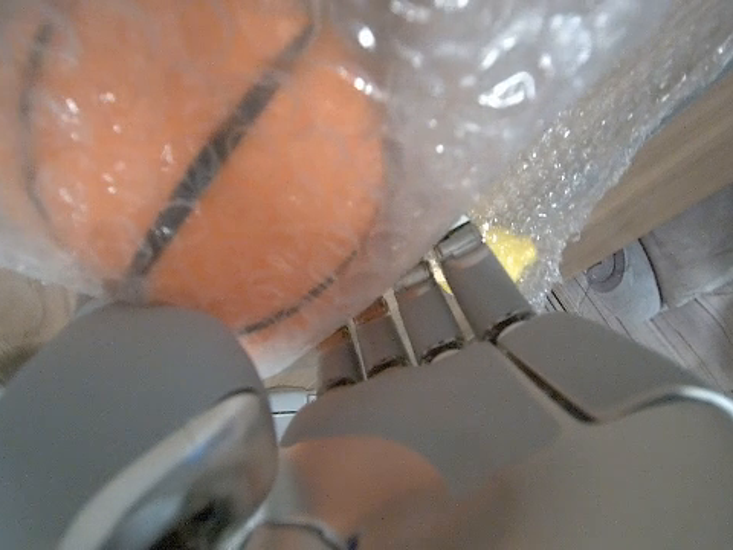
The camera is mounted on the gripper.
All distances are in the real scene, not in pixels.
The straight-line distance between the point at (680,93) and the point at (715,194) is 30.5 cm.
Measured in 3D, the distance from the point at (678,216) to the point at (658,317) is 12.6 cm.
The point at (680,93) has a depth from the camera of 23.0 cm.
